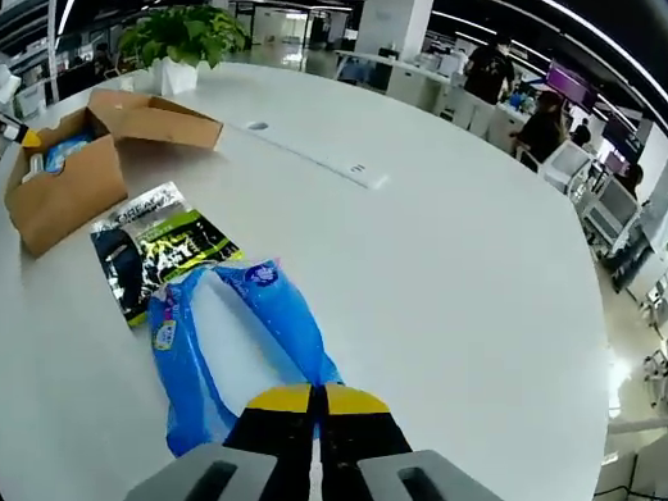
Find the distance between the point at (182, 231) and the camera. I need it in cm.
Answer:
23.3
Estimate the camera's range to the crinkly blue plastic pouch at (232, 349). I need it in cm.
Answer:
11.8
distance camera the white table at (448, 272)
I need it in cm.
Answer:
26.7
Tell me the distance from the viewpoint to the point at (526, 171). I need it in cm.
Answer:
63.6
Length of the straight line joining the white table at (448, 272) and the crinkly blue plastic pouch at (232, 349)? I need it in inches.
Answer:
8.9
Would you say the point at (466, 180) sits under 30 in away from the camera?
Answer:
yes
